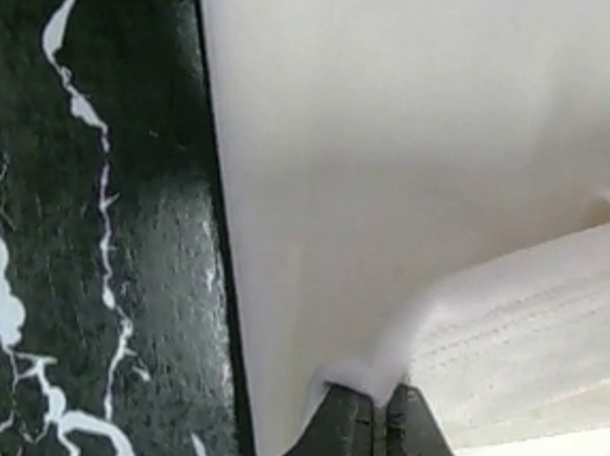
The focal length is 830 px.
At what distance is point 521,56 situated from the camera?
19.7 centimetres

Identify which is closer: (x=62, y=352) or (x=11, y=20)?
(x=11, y=20)

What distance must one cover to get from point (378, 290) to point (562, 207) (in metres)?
0.052

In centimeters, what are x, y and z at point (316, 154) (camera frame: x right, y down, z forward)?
(0.3, -1.7, 19.7)

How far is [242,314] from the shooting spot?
0.688ft

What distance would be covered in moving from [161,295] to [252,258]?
2.4cm

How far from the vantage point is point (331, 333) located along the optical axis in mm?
213

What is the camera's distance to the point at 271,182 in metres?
0.197

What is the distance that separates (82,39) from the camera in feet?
0.587

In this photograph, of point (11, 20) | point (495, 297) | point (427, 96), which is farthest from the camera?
point (427, 96)

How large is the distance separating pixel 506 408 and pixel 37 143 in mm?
113

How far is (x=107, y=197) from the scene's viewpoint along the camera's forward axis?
0.192 metres

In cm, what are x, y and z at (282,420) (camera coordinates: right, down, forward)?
(-0.6, 5.2, 22.2)

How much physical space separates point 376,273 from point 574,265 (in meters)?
0.059

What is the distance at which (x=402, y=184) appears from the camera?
20.3 centimetres

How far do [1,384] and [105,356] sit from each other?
25 millimetres

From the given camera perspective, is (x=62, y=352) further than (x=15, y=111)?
Yes

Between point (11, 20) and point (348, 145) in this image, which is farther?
point (348, 145)

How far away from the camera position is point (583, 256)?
0.533ft

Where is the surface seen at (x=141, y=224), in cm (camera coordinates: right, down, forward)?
(-3.7, 0.0, 19.6)

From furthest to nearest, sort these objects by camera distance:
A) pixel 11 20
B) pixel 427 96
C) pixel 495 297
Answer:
1. pixel 427 96
2. pixel 11 20
3. pixel 495 297

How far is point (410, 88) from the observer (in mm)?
196

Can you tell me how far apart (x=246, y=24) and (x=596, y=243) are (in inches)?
3.41
